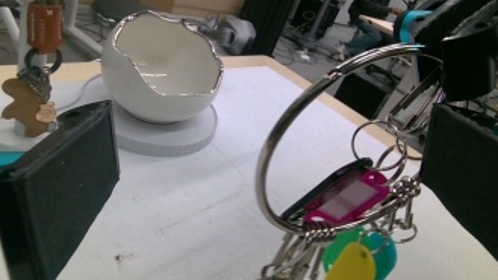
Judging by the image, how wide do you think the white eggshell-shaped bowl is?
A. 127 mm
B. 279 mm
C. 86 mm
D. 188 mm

A

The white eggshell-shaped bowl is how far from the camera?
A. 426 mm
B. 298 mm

A

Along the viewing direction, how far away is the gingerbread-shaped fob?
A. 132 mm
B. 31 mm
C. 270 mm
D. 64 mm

C

